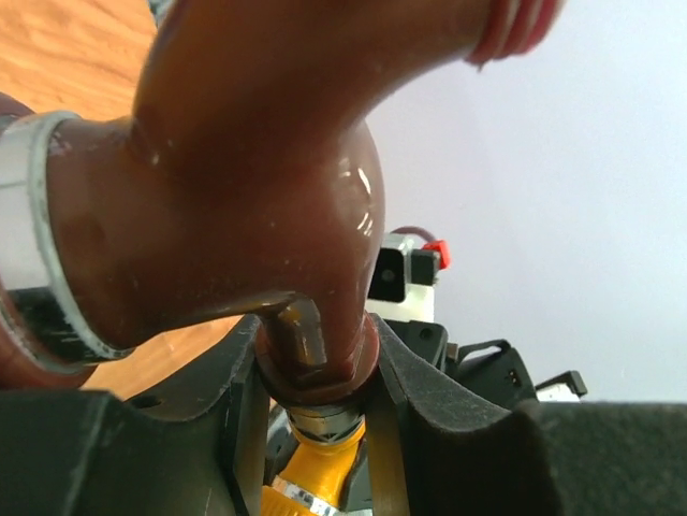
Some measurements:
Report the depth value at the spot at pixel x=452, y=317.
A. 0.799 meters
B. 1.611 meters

A

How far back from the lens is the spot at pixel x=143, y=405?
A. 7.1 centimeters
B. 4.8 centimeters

A

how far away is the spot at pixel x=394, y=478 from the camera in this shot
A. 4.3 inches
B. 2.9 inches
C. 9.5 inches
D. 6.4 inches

B

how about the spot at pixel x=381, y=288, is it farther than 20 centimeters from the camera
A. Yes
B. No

A

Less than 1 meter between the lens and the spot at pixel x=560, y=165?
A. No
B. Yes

B

